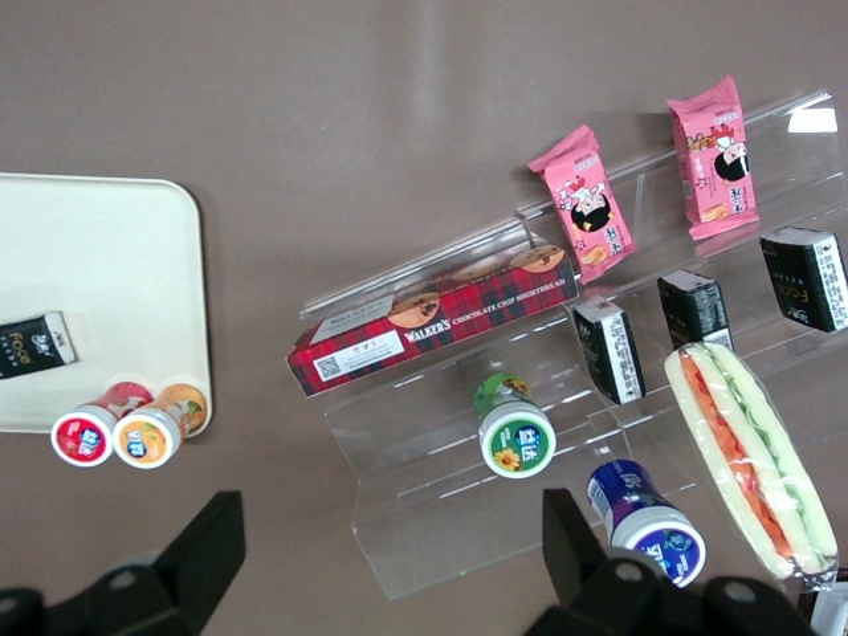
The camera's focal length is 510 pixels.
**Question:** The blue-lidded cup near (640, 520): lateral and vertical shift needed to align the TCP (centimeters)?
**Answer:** right by 14.4 centimeters and down by 9.7 centimeters

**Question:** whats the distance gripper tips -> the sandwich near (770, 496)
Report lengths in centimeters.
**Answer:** about 28.0 centimeters

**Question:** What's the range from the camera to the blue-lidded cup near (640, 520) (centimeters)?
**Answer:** about 32.5 centimeters

